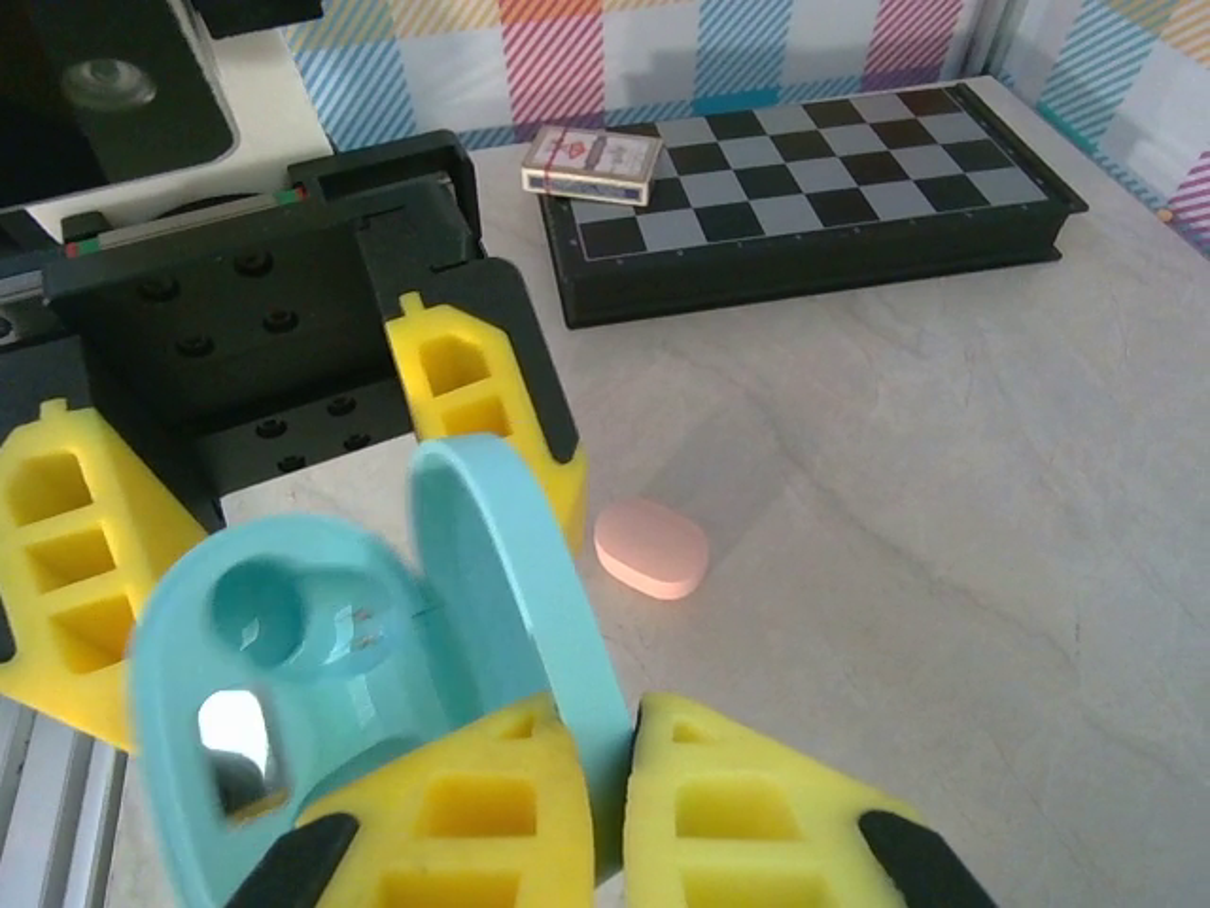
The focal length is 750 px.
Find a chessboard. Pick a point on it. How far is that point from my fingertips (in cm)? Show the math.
Where the fingertips would meet: pixel (608, 737), depth ≈ 9.3 cm
Chessboard: pixel (859, 190), depth ≈ 51.6 cm
Ahead = object depth - fingertip depth = 51.6 - 9.3 = 42.3 cm
Right of the fingertips ≈ 18.2 cm
Down from the fingertips ≈ -22.1 cm
Straight-line distance = √(ahead² + right² + down²) = √(42.3² + 18.2² + (-22.1)²) = 51.1 cm
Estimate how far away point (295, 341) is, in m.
0.150
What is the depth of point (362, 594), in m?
0.110
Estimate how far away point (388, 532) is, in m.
0.404
